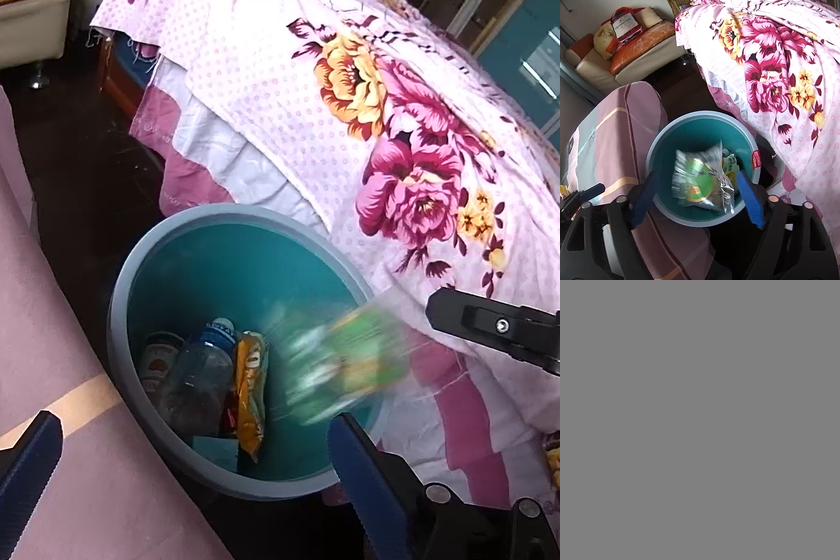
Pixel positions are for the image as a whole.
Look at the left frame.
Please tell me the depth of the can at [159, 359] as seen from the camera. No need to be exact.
37 cm
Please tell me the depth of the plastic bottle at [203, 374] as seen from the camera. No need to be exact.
33 cm
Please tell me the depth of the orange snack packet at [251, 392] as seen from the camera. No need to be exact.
35 cm
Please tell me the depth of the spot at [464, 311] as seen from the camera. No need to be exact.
15 cm
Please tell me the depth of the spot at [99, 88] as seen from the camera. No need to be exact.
74 cm
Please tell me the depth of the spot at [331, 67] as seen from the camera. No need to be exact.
34 cm
